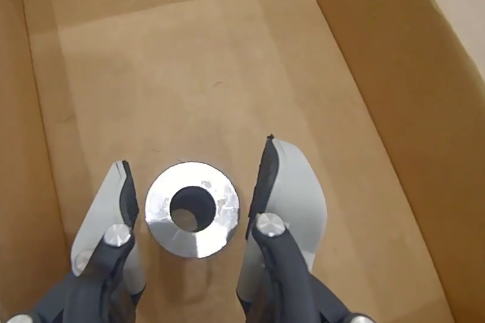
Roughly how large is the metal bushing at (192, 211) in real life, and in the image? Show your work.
Real size: about 3.7 cm
Endpoints: (192, 162), (192, 258)
Apparent size = 258 - 162 = 96 px
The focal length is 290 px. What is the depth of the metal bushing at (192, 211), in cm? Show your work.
Depth = focal length * real size / apparent size = 290 * 3.7 / 96 = 11.2 cm
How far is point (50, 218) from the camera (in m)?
0.140
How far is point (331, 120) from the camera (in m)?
0.179
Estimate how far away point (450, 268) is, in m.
0.152
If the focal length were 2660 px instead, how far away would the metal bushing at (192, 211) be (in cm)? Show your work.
Depth = focal length * real size / apparent size = 2660 * 3.7 / 96 = 102.5 cm
